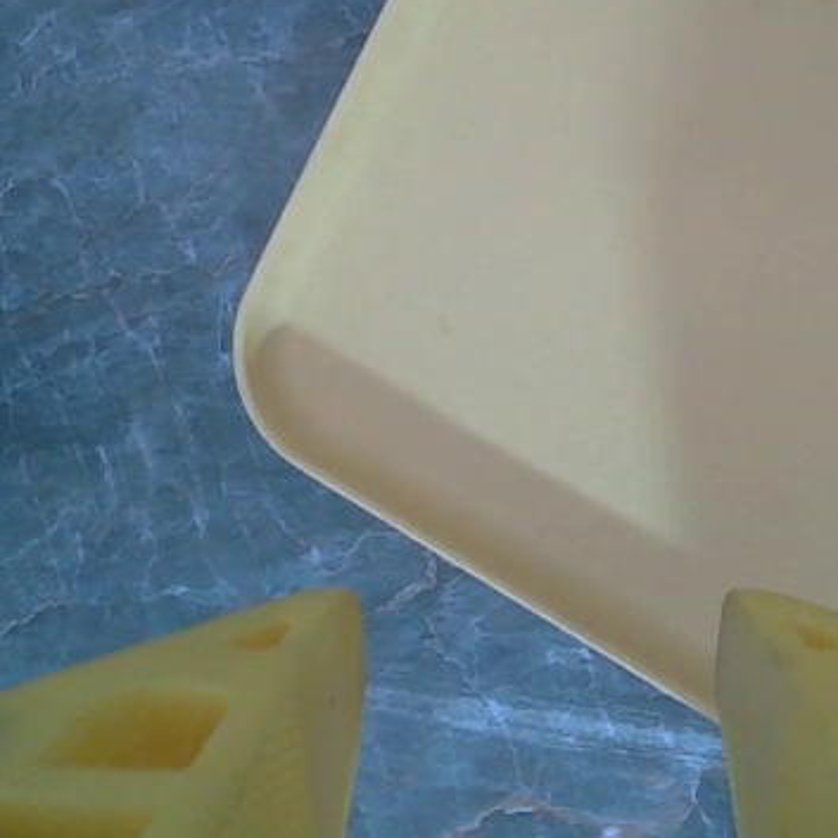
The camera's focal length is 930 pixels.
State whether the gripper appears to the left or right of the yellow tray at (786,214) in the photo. left
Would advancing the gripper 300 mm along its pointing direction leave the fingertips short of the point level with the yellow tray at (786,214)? no
